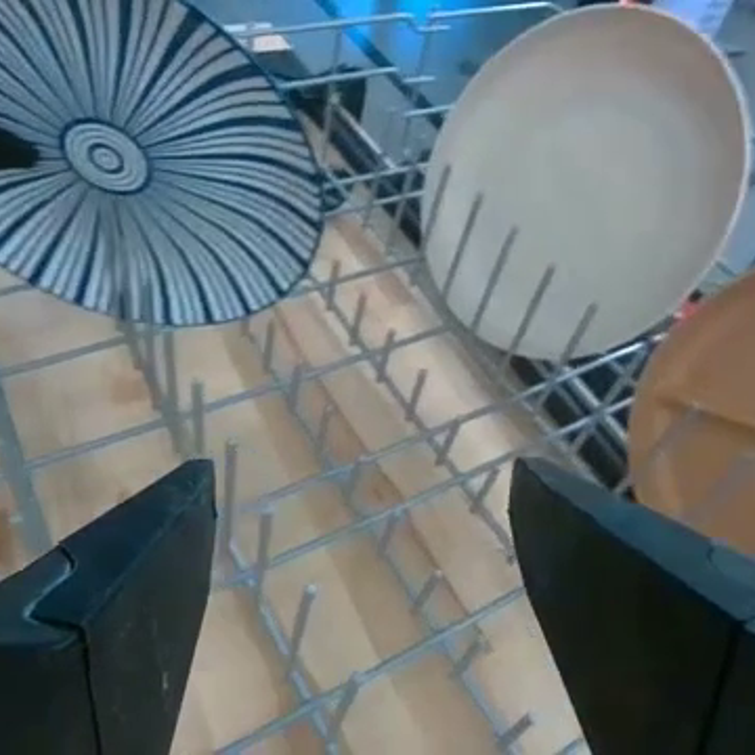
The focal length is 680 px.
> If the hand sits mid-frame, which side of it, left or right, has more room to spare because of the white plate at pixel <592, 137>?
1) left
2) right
1) left
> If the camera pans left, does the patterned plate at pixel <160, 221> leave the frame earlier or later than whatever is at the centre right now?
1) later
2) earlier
1) later
